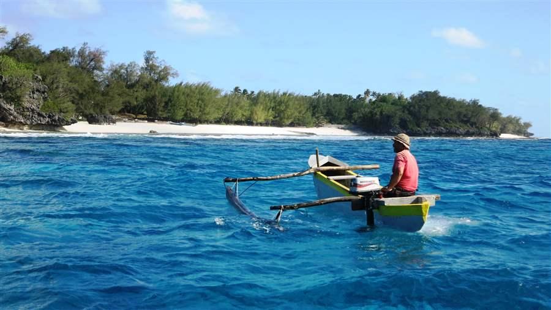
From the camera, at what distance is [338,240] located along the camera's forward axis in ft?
31.1

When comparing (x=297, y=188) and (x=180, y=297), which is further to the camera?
(x=297, y=188)

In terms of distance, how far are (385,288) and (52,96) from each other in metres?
52.4

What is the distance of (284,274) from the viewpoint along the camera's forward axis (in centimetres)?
751

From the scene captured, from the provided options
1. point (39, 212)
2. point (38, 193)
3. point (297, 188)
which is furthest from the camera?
point (297, 188)

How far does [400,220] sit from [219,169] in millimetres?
12753

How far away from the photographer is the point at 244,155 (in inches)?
1210

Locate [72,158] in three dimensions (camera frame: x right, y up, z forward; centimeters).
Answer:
(-929, -17, 2330)

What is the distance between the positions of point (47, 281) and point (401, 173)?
20.6 ft

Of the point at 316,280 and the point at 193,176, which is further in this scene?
the point at 193,176

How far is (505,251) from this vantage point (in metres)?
8.91

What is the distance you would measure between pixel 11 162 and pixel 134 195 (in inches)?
381

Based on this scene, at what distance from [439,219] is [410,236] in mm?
2380

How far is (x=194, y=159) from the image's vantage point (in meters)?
26.1

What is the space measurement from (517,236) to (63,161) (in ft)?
60.8

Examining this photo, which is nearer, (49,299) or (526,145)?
(49,299)

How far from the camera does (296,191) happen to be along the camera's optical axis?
53.8 feet

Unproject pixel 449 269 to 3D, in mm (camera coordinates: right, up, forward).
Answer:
(2652, -1743, 7754)

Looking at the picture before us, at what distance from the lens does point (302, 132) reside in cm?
7725

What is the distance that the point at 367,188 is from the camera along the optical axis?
9750mm

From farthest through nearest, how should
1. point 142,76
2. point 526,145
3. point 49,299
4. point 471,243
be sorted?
point 142,76 → point 526,145 → point 471,243 → point 49,299

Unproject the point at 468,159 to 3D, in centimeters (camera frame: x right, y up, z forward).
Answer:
(1209, -27, 3198)

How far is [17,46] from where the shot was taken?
58.0 m
